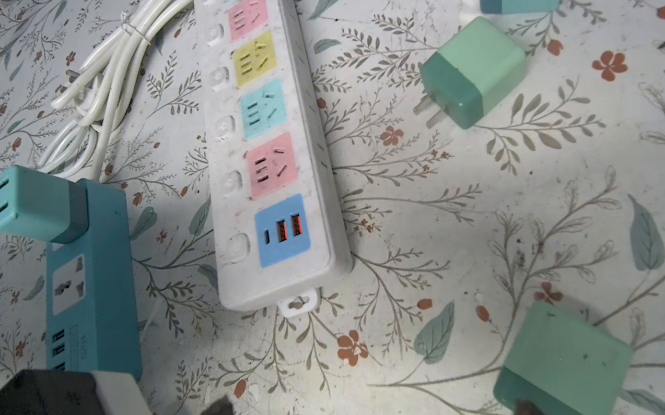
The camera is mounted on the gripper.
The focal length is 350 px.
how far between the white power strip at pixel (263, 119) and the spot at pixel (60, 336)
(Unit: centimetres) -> 20.6 cm
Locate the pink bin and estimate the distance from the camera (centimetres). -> pink bin not found
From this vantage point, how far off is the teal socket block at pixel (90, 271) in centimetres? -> 27.6 cm
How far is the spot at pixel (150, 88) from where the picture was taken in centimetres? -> 36.5 cm
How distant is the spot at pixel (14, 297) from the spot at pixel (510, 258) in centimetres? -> 43.2 cm
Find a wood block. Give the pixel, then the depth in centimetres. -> not in view
